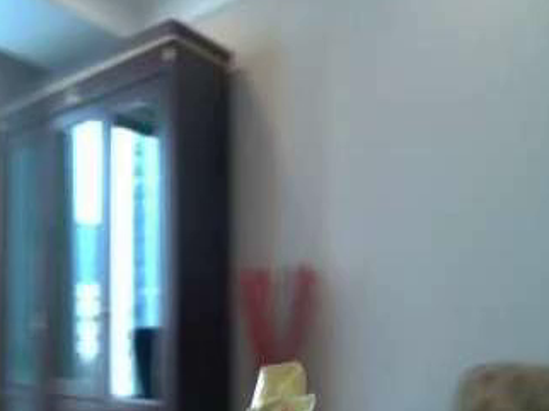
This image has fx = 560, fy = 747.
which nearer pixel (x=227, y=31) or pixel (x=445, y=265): Pixel (x=445, y=265).
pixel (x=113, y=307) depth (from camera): 2.71 m.
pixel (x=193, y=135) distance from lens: 2.62 m.
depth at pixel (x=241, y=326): 2.71 m.
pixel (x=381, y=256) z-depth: 2.32 m.
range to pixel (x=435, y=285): 2.18 m.
